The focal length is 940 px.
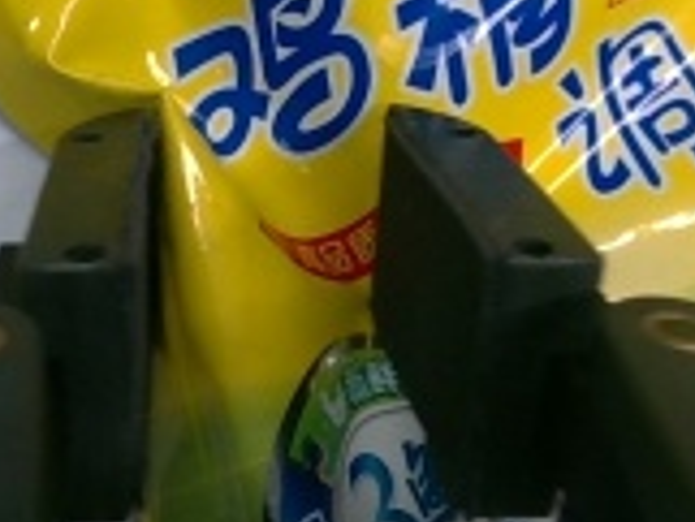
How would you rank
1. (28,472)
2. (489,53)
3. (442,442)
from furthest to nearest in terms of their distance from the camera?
1. (489,53)
2. (442,442)
3. (28,472)

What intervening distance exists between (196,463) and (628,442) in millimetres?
41

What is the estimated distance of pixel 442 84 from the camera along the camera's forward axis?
10.4cm

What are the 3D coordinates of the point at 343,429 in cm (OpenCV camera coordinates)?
(-0.1, 1.6, 8.9)

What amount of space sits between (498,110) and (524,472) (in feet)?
0.138

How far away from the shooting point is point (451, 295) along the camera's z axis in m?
0.078

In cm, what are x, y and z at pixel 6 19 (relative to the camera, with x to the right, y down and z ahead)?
(-3.6, -2.6, 9.4)

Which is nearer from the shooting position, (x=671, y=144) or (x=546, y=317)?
(x=546, y=317)

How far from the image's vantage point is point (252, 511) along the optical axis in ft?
0.289

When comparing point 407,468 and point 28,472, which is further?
point 407,468

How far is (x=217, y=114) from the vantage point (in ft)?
0.315

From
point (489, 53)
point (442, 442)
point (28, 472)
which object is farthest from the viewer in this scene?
point (489, 53)

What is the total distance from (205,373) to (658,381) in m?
0.042

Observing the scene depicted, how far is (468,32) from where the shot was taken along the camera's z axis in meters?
0.105

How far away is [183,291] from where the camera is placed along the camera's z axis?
92 millimetres

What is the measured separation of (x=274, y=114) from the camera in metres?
0.098

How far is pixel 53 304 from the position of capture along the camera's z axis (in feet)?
0.232

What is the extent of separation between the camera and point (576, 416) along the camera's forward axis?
0.246 feet

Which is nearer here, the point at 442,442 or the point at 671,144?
the point at 442,442

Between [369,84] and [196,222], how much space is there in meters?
0.025

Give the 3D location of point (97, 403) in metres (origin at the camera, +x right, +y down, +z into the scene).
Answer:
(-0.020, 0.012, 0.074)

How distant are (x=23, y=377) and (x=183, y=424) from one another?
0.029 metres
